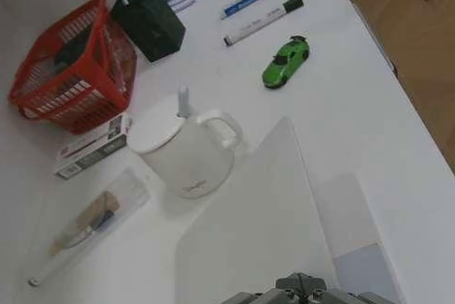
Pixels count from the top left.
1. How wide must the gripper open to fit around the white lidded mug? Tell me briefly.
To fit around the white lidded mug, the fingers should spread 0.117 metres.
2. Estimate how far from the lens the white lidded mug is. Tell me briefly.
The z-distance from the camera to the white lidded mug is 0.399 metres.
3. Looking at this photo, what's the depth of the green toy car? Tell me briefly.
Along the camera's viewing axis, the green toy car is 0.492 metres out.
